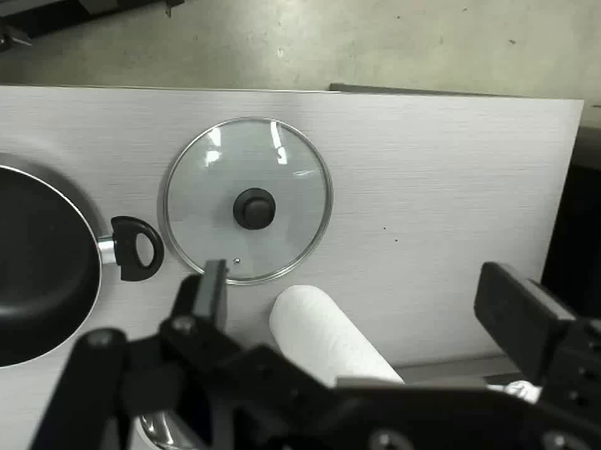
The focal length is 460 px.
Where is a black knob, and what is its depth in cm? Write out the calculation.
Pixel: (256, 212)
Edges: (254, 187), (254, 229)
Size in pixels = 229 - 187 = 42 px
Real size ≈ 5.7 cm
Depth = focal length * real size / size in pixels = 460 * 5.7 / 42 = 62.4 cm
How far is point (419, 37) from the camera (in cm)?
162.8
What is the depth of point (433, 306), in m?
0.803
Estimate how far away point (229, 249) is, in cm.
67.8
